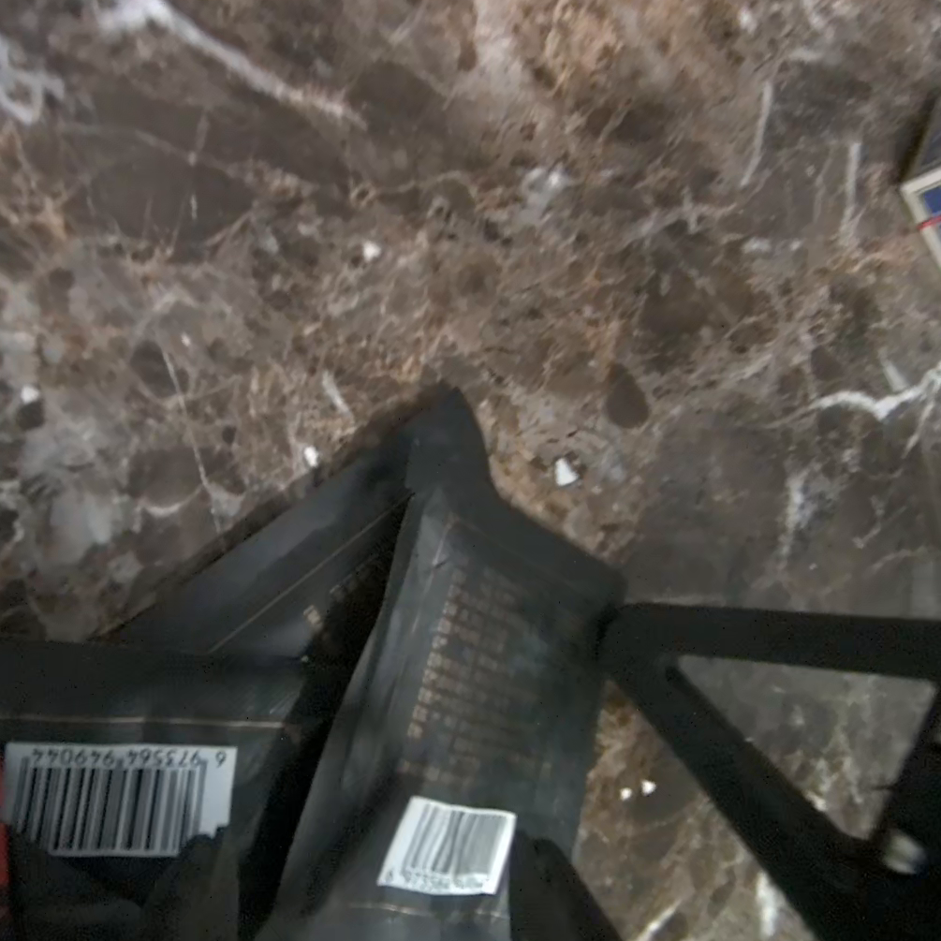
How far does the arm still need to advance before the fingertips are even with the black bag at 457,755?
approx. 1.2 inches
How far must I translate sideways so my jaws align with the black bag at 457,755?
0.5 inches right
